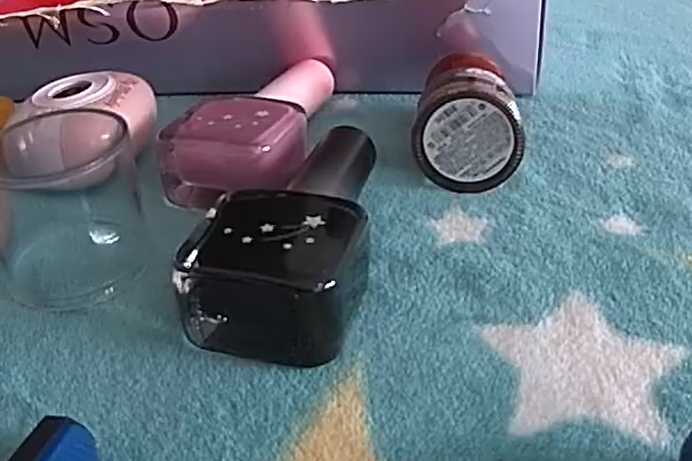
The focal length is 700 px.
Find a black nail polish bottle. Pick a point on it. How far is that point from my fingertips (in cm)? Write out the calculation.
Where the fingertips would meet: pixel (394, 421), depth ≈ 12.9 cm
Black nail polish bottle: pixel (268, 283), depth ≈ 12.4 cm
Ahead = object depth - fingertip depth = 12.4 - 12.9 = -0.5 cm
Right of the fingertips ≈ -2.2 cm
Down from the fingertips ≈ -2.7 cm
Straight-line distance = sqrt(ahead^2 + right^2 + down^2) = sqrt((-0.5)^2 + (-2.2)^2 + (-2.7)^2) = 3.5 cm
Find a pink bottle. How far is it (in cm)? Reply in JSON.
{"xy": [230, 144], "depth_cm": 17.3}
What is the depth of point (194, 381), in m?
0.127
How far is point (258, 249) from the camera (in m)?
0.131
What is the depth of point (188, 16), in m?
0.216
